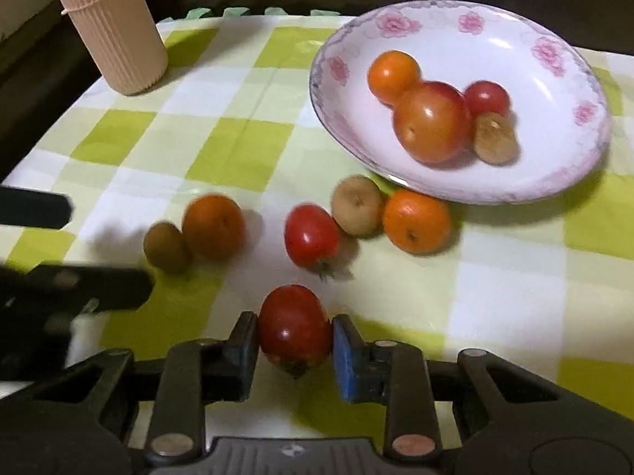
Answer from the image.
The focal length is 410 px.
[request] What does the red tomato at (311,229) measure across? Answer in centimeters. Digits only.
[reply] 2.8
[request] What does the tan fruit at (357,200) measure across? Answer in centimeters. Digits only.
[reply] 2.5
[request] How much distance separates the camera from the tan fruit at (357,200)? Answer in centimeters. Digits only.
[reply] 19.6
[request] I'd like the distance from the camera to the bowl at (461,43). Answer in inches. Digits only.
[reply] 10.3
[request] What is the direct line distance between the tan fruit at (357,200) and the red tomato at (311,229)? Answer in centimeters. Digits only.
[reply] 2.7
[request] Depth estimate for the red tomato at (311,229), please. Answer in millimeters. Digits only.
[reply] 192
